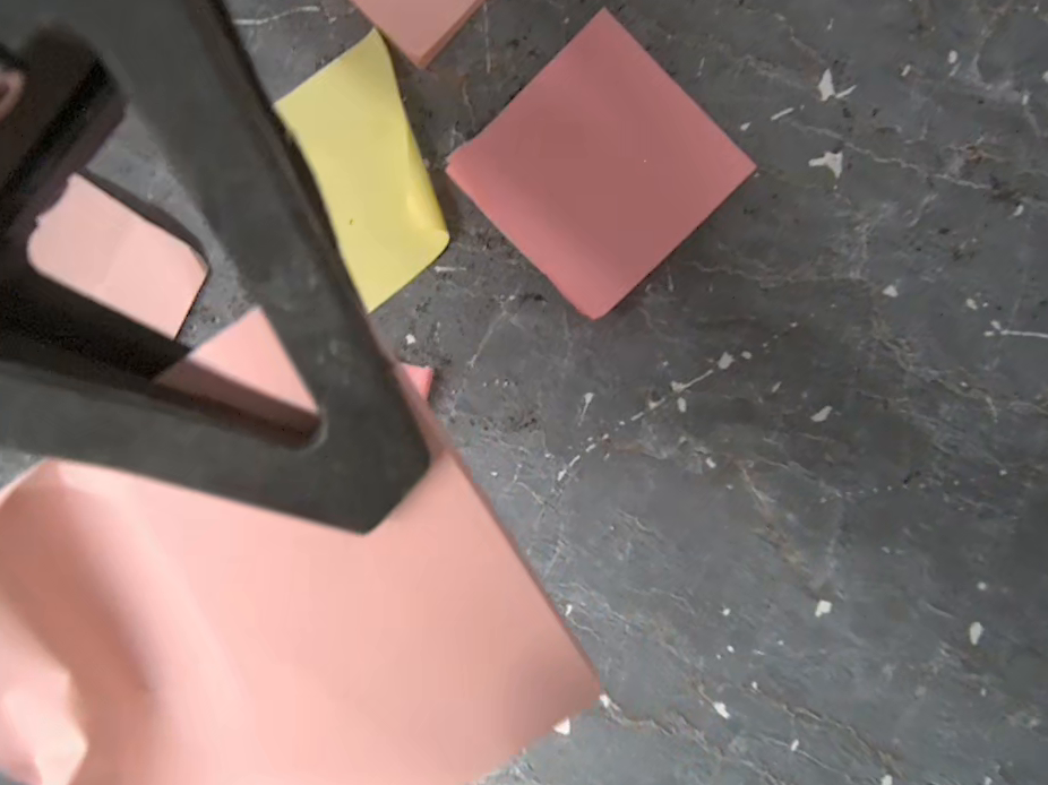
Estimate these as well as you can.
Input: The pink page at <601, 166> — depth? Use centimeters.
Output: 26.4 centimeters
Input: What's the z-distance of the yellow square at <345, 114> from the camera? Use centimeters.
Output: 27.2 centimeters
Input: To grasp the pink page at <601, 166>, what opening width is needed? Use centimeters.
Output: 7.6 centimeters
